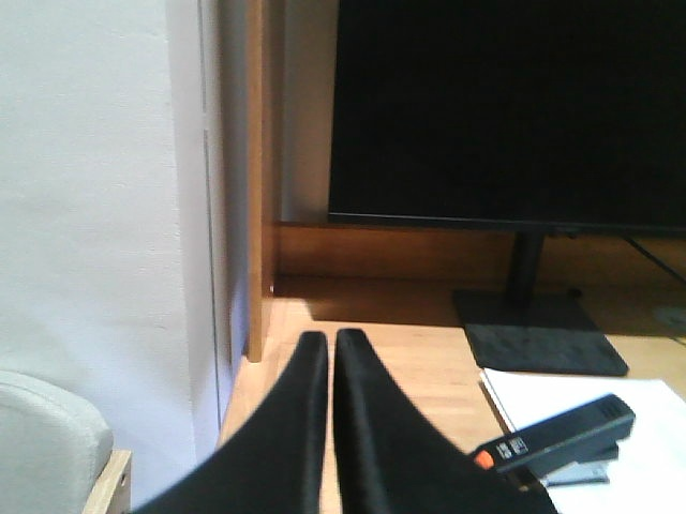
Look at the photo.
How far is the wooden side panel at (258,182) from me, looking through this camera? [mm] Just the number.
520
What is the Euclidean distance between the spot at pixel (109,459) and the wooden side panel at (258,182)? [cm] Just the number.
32.8
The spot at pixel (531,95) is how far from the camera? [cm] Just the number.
54.0
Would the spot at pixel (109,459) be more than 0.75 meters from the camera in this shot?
No
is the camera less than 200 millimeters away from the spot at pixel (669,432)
No
